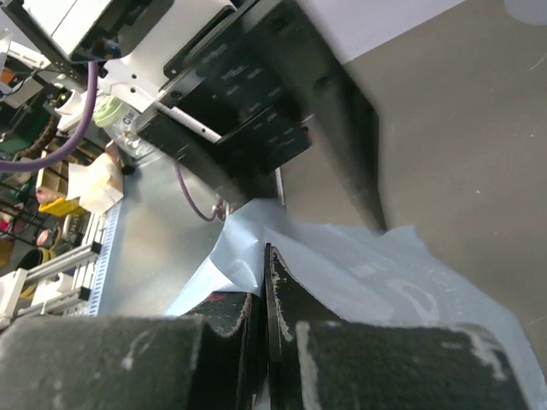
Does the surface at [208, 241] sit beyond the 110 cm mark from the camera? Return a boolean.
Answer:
false
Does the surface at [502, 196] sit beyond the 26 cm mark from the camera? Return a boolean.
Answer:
true
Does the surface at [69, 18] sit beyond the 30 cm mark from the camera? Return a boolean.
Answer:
false
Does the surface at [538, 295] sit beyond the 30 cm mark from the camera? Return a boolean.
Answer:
true
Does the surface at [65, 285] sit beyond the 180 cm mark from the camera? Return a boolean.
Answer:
false
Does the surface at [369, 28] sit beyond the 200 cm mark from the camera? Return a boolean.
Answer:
false
